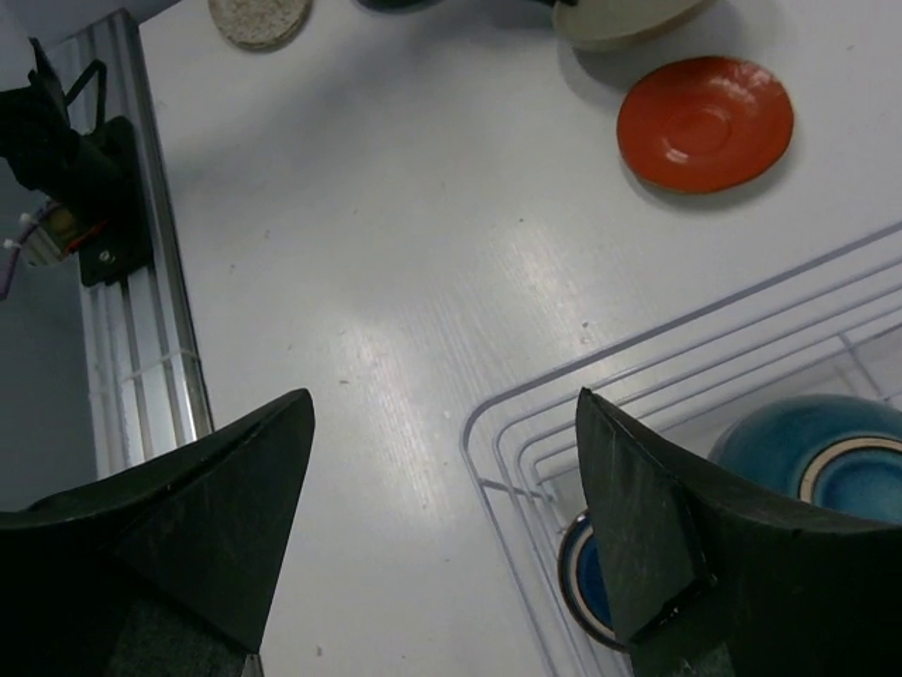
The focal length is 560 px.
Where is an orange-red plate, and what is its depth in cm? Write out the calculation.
Location: (702, 123)
Opposite edges: (618, 124), (792, 124)
Size in the image = 792 − 618 = 174 px
Real size ≈ 11.6 cm
Depth = focal length × real size ÷ size in the image = 560 × 11.6 ÷ 174 = 37.3 cm
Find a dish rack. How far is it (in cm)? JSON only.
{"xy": [815, 327], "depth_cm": 33.9}
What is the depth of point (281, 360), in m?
0.431
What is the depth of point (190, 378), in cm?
44.5
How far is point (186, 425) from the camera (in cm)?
42.9
